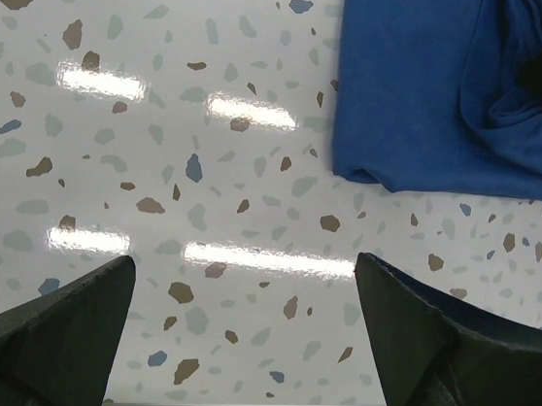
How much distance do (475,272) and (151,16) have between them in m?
0.37

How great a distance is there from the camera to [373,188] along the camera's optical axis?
33.1 cm

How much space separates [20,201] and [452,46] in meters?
0.34

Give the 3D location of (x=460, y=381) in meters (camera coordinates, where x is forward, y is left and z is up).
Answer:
(0.074, -0.037, -0.035)

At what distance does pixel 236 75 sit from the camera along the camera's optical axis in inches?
11.43

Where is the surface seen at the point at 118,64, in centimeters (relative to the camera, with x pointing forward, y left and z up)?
(26.9, 11.0, 10.0)

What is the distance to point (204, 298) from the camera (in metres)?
0.31

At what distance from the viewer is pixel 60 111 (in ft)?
0.87

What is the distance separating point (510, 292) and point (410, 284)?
13.78 inches

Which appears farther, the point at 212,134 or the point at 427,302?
the point at 212,134

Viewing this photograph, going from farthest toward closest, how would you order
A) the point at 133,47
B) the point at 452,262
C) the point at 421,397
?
the point at 452,262 → the point at 133,47 → the point at 421,397

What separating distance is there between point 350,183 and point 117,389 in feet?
0.83

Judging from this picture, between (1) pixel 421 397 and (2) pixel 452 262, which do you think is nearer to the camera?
(1) pixel 421 397

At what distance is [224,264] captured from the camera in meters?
0.31

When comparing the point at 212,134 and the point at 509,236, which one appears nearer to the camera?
the point at 212,134

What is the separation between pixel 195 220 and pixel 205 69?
0.382 feet

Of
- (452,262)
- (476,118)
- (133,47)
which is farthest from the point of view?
(452,262)

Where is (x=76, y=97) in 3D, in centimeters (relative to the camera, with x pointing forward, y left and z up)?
(26.5, 13.9, 7.5)

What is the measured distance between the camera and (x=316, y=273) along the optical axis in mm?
329

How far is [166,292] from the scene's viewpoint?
0.983 ft

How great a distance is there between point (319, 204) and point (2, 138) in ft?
0.79

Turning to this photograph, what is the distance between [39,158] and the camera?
10.42 inches

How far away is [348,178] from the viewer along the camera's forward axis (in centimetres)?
31.5
